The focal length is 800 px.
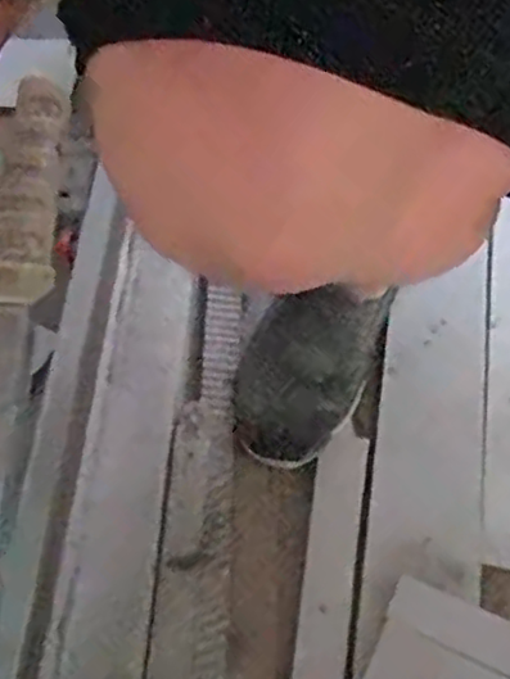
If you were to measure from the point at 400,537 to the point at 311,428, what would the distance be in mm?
102

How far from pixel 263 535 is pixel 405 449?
12.9 centimetres

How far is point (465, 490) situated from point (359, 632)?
0.440 feet

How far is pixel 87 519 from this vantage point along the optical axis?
539mm

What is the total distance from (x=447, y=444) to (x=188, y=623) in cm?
23.4

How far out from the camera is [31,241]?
0.370 metres

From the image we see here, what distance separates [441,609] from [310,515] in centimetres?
11.0

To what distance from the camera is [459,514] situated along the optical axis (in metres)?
0.588

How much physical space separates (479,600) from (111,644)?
248 millimetres

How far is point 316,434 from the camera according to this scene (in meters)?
0.605

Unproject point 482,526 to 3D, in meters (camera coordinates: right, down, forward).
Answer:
(0.167, 0.137, 0.582)

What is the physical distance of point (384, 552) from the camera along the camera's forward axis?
573 mm

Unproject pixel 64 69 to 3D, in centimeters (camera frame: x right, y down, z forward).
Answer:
(-9.4, -13.4, 39.6)

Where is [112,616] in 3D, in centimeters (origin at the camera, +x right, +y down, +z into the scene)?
(-9.0, 17.7, 51.9)

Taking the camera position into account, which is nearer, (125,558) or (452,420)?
(125,558)

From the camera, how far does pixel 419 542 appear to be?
0.577 m

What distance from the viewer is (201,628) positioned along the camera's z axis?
53.5 centimetres

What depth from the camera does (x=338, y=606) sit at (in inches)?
21.76

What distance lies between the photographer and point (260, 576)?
1.837ft
